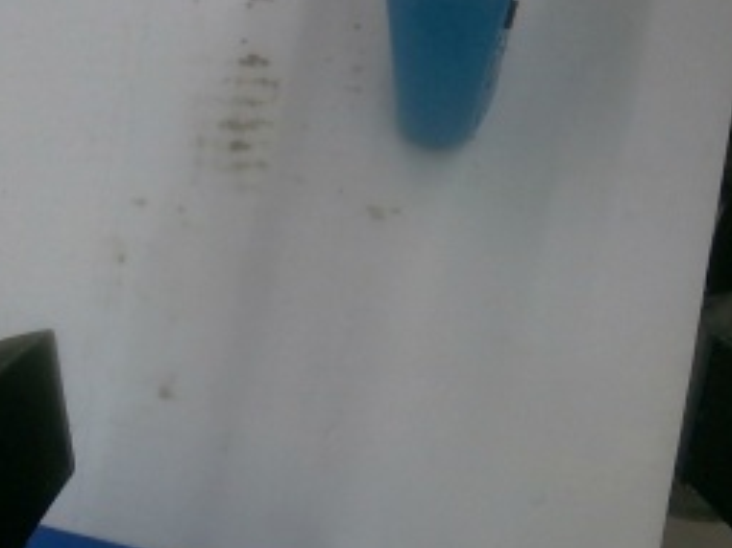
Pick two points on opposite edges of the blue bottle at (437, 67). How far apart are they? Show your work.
Real span ≈ 4.1 cm
Edges: (396, 67), (497, 67)
Apparent span = 497 − 396 = 101 px
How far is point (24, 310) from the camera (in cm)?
34.2
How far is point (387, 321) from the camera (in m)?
0.32
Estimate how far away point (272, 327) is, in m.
0.32
